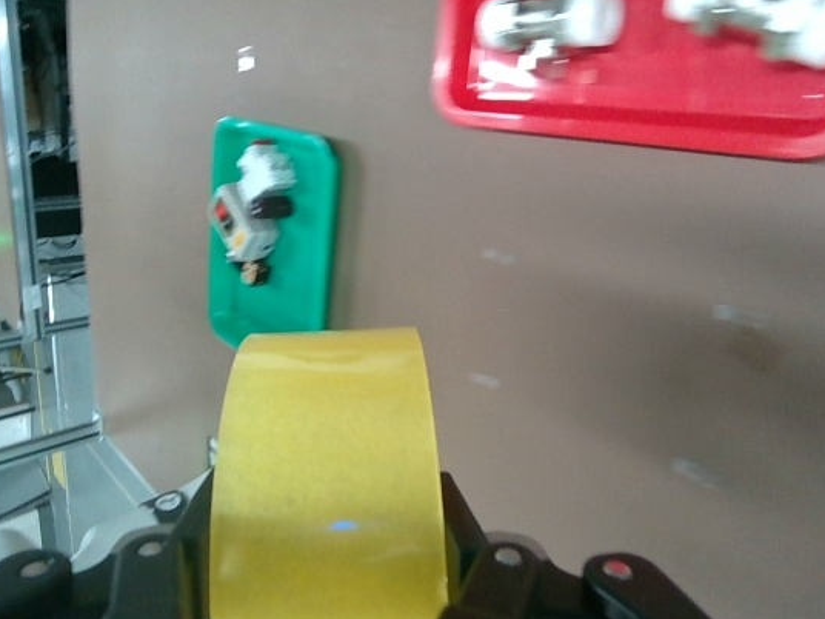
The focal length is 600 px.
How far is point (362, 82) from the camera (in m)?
0.66
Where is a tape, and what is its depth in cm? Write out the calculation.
Location: (328, 538)
Endpoints: (214, 489), (439, 489)
Apparent span = 439 - 214 = 225 px
Real span ≈ 4.8 cm
Depth = focal length · real span / apparent span = 600 · 4.8 / 225 = 12.8 cm
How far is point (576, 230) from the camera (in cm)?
50.5
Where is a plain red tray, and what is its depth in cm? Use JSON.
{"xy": [676, 88], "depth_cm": 42.9}
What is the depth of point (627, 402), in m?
0.49
